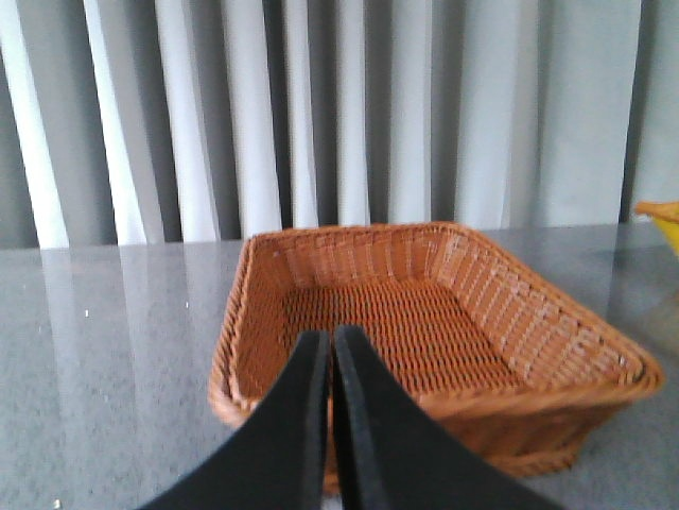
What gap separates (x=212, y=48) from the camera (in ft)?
2.380

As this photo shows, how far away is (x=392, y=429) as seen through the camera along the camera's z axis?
0.073m

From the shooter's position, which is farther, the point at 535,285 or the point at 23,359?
the point at 23,359

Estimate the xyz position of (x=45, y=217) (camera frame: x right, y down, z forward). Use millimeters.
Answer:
(-420, -20, 747)

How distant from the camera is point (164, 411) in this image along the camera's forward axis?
1.186 feet

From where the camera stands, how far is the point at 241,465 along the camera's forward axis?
6.6 centimetres

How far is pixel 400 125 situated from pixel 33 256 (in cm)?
54.5

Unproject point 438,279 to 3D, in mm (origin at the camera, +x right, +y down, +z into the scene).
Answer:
(105, 52, 552)

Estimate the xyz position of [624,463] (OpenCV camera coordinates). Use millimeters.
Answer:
(165, 134, 303)

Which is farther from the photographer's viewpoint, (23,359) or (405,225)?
(405,225)

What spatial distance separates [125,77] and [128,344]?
0.400 metres

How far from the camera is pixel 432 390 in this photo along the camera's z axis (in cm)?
35.9

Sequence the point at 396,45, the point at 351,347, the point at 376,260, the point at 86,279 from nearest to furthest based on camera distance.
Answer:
1. the point at 351,347
2. the point at 376,260
3. the point at 86,279
4. the point at 396,45

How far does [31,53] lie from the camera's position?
0.669 meters

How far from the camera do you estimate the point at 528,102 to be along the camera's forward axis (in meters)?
0.736

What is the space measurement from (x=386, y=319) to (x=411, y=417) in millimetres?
396

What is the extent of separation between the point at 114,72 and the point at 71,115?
0.094 m

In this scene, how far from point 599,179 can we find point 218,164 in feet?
1.867

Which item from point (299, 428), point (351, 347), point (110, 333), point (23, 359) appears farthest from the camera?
point (110, 333)

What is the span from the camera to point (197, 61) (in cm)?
70.7

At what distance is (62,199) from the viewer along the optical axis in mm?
735

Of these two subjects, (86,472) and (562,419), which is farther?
(86,472)

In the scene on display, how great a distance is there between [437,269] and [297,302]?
0.514 feet
